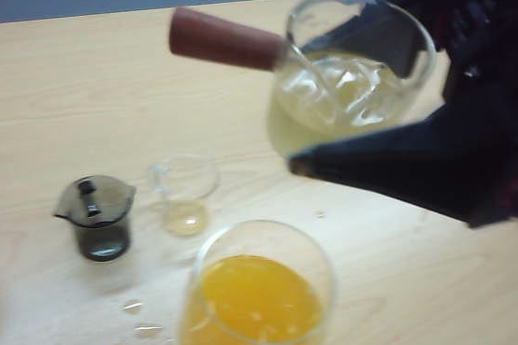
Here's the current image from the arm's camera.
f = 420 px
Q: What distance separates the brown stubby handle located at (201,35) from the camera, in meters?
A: I'd estimate 0.171 meters.
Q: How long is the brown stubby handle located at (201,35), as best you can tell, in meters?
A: About 0.045 meters, I think.
